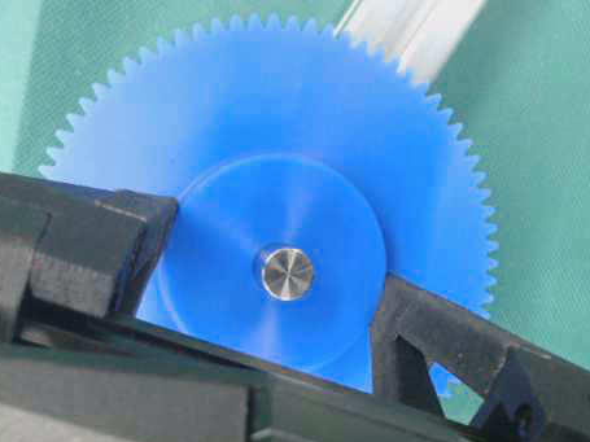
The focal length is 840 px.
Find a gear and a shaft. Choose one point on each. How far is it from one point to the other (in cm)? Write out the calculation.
Gear: at (257, 128), depth ≈ 17.3 cm
Shaft: at (289, 272), depth ≈ 17.7 cm
Offset across the image ≈ 3.0 cm
Depth offset = 17.7 − 17.3 = 0.4 cm
Distance = √(offset across the image² + depth offset²) = √(3.0² + 0.4²) = 3.0 cm
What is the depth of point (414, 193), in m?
0.18
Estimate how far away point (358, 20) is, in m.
0.24
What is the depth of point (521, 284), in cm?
26.9
